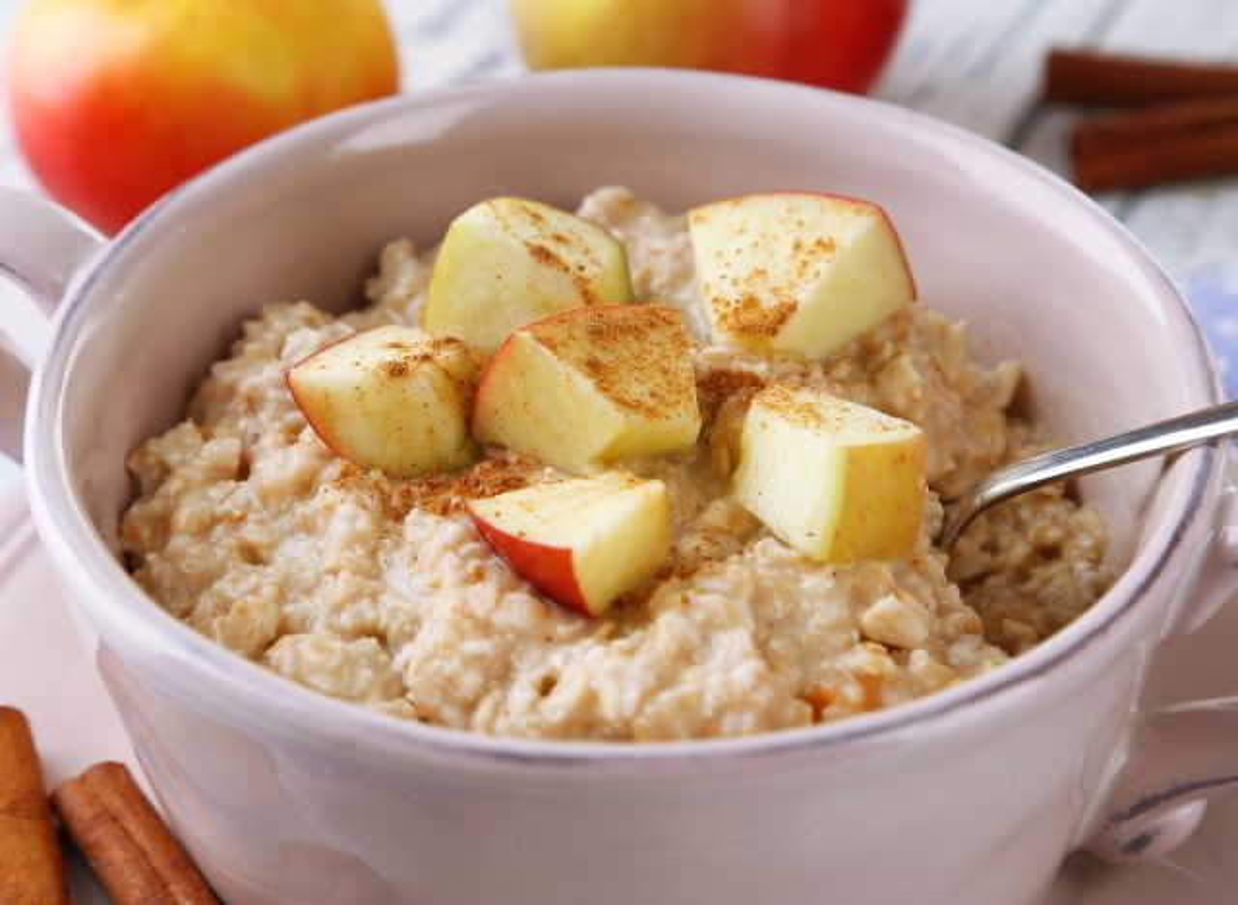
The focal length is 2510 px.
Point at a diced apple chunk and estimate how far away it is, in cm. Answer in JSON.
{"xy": [797, 269], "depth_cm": 30.9}
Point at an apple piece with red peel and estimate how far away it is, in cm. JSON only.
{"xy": [592, 387], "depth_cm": 28.6}
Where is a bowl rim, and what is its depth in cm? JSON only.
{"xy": [577, 755], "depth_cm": 23.7}
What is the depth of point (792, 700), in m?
0.259
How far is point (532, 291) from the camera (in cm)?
31.0
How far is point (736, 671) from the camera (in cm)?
25.8
